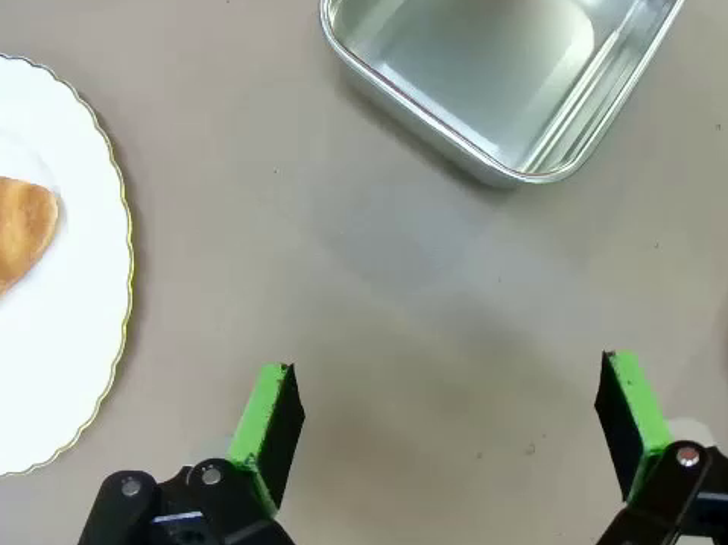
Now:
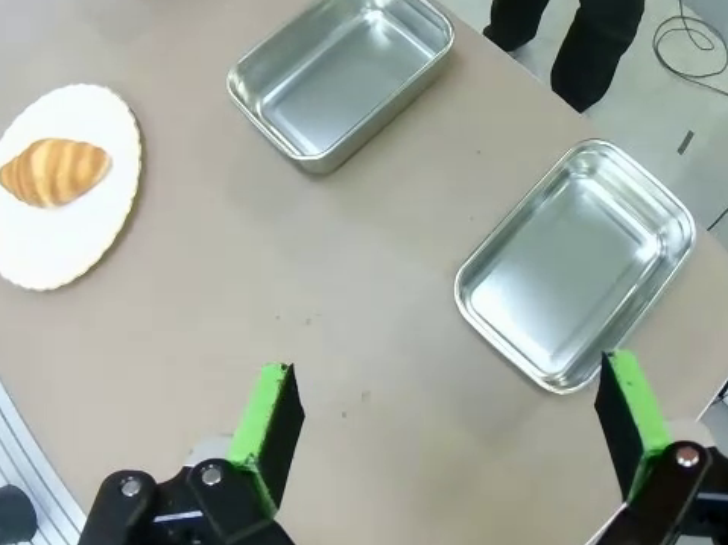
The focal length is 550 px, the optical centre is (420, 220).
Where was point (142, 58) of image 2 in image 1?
out of view
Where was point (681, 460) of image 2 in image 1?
on the gripper
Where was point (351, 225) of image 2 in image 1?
[572, 269]
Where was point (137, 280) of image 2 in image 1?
[180, 433]
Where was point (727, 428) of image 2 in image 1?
out of view
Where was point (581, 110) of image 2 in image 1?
hidden
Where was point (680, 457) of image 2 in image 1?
on the gripper
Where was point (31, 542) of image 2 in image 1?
out of view
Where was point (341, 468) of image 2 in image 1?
out of view
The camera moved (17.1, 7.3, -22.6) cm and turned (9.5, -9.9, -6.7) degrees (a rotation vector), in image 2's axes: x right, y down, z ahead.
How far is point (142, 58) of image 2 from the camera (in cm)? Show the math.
In image 1: out of view, so can't triangulate
Depth by eye ~ 52.3 cm
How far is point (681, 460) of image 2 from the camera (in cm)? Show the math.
In image 1: it moves with the camera, so can't triangulate
Depth by eye ~ 8.8 cm
